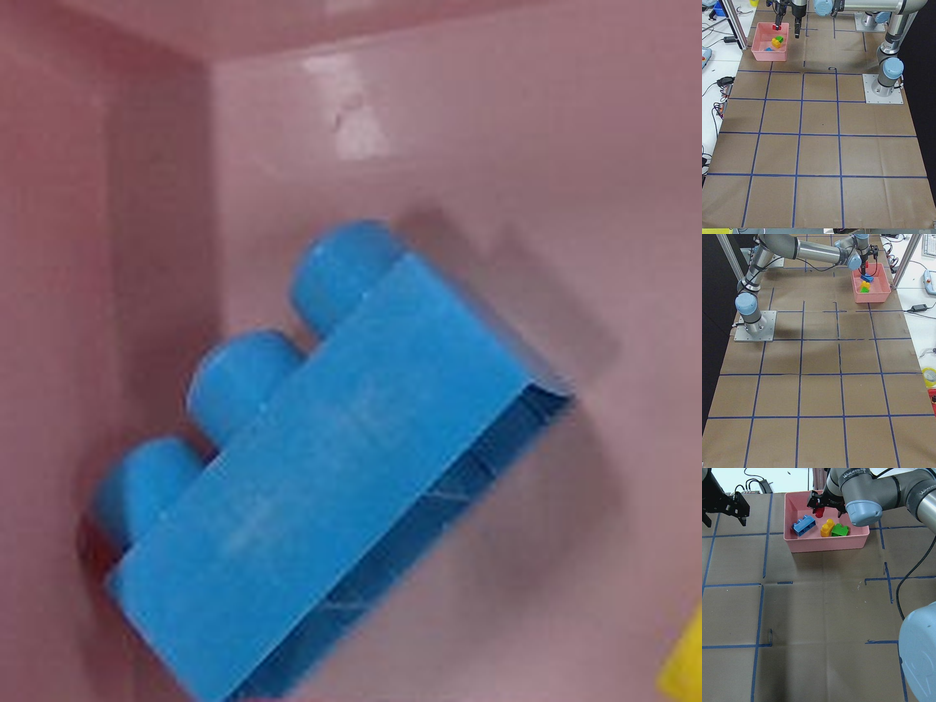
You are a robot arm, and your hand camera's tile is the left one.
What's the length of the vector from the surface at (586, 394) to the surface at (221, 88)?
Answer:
109 mm
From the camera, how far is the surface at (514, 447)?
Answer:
322 mm
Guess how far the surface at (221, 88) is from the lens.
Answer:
356 mm
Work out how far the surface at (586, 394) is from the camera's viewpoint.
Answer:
321 mm
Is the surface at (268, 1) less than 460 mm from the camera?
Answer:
yes
